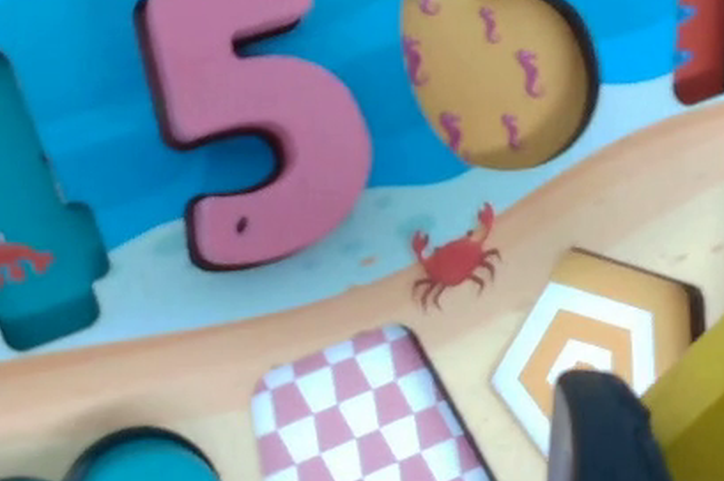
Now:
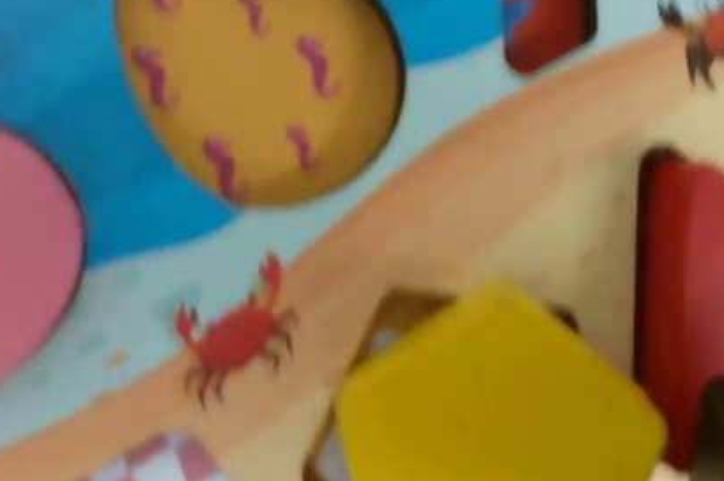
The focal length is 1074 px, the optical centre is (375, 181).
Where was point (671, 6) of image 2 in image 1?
out of view
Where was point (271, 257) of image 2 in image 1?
[487, 206]
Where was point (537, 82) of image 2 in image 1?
[693, 111]
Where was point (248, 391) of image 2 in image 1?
[458, 304]
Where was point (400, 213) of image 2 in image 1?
[582, 191]
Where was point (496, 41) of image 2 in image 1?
[667, 77]
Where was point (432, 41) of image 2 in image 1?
[621, 69]
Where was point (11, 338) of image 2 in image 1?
[309, 222]
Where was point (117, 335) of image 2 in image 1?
[370, 242]
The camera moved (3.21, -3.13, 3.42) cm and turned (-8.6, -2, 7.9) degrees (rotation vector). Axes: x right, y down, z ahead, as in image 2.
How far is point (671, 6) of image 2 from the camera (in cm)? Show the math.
In image 1: out of view, so can't triangulate
Depth by eye ≈ 13.4 cm
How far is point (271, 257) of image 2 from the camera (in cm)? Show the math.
In image 1: (487, 206)
Lens distortion: small
Corrected for the turn = (487, 206) rotated by (8.6, 2, -7.9) degrees = (517, 26)
Disparity in x = 517 - 271 = 246 px
Pixels from centre = 517 - 375 = 142 px
Depth = (focal length × move right - pixels from centre × move ahead) / disparity = (1074 × 3.21 - 142 × 3.42) / 246 = (3447.54 - 485.64) / 246 = 2961.9 / 246 = 12.0 cm
